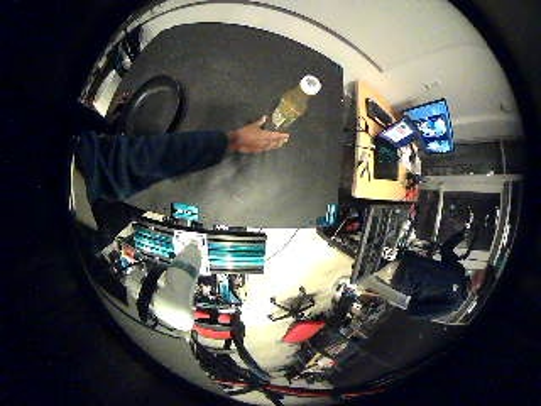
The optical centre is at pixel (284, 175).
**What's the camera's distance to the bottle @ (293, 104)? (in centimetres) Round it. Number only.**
29

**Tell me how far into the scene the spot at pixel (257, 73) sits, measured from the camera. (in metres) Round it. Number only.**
0.42

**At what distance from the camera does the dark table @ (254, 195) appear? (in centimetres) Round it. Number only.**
39

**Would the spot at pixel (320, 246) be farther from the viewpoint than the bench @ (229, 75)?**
Yes.

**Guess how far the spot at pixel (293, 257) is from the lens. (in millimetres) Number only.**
1142

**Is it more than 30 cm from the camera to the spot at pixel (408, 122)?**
Yes.

